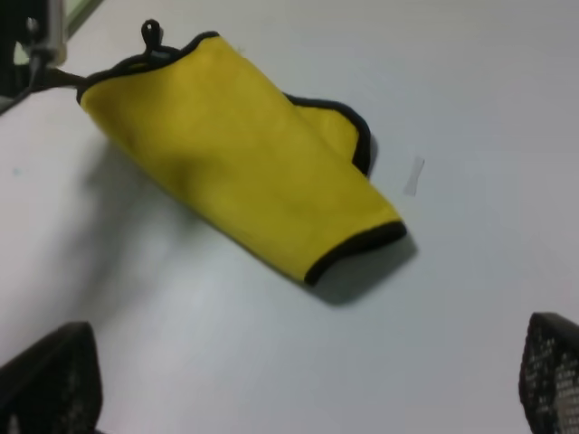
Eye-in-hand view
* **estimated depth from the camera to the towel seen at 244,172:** 0.45m
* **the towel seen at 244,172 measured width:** 0.13m
